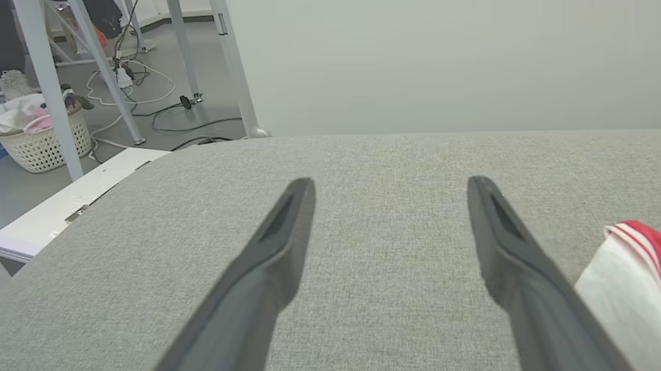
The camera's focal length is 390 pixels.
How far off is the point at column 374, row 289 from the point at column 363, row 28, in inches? 18.1 inches.
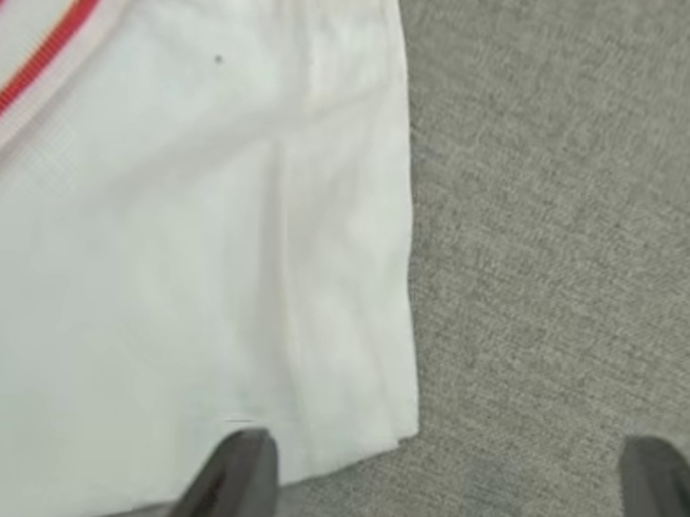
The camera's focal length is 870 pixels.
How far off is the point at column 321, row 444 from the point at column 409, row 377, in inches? 0.9 inches.
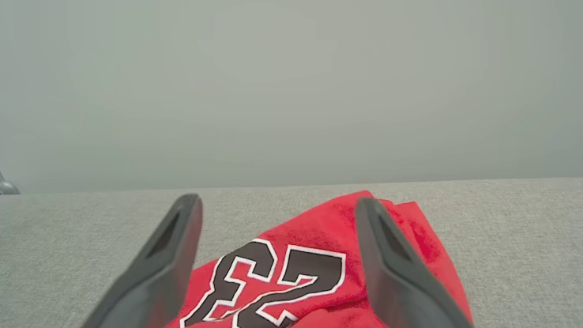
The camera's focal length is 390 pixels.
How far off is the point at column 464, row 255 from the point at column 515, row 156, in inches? 13.4 inches.
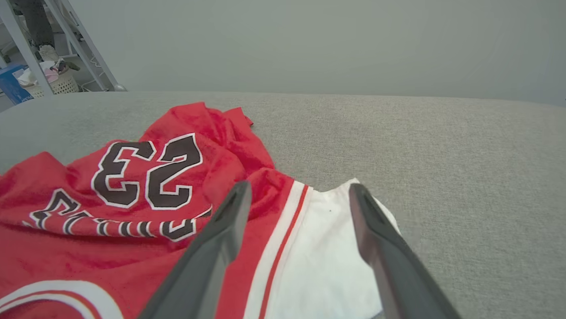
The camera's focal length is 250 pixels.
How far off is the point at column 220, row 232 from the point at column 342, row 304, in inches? 4.6 inches.
